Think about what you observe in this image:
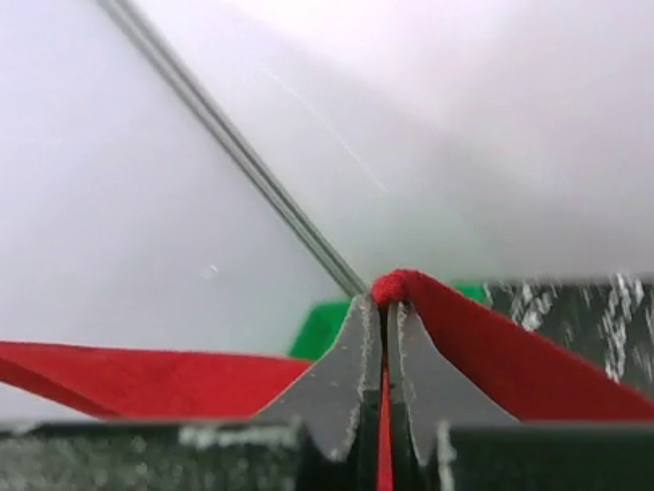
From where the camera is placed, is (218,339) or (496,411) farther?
(218,339)

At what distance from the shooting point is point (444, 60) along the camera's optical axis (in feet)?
2.477

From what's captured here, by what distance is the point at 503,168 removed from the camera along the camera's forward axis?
843 millimetres

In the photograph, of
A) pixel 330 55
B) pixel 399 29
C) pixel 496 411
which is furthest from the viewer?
pixel 330 55

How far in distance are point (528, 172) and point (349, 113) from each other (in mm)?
269

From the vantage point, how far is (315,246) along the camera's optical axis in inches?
47.34

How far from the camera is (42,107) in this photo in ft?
2.965

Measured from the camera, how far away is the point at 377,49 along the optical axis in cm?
79.6

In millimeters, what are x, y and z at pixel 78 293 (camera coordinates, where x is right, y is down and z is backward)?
(-347, 66, -927)

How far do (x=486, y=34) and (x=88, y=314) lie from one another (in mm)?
661

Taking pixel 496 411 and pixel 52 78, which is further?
pixel 52 78

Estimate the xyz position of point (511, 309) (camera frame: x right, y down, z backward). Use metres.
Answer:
(0.295, 0.102, -0.992)

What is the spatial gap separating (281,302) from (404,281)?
1.021m

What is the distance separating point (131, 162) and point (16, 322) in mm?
276

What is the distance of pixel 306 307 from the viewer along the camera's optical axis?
3.945 ft

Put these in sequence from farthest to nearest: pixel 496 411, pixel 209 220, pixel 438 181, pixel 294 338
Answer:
pixel 294 338, pixel 209 220, pixel 438 181, pixel 496 411

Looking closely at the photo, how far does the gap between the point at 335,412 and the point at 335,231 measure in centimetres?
109.5

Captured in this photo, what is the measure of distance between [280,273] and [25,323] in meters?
0.427

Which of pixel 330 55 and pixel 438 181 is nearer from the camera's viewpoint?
pixel 330 55

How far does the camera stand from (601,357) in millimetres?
823

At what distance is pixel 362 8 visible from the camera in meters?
0.757

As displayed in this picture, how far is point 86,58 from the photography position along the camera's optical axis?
0.944 metres

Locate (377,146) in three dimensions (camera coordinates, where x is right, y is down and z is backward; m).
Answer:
(0.075, -0.148, -0.937)
